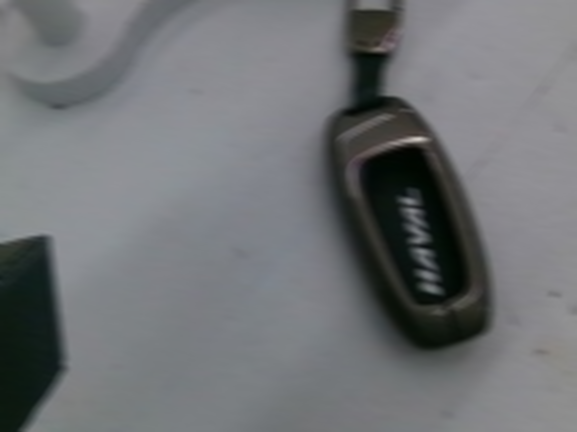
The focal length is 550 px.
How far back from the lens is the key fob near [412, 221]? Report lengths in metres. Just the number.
0.182

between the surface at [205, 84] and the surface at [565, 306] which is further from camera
surface at [205, 84]

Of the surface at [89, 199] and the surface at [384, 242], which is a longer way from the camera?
surface at [89, 199]

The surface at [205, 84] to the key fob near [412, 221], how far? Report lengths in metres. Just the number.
0.102

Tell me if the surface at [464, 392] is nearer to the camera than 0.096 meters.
Nope

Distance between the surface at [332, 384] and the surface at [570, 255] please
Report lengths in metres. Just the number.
0.093

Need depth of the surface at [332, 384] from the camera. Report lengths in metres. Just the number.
0.181

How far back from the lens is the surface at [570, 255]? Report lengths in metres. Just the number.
0.191

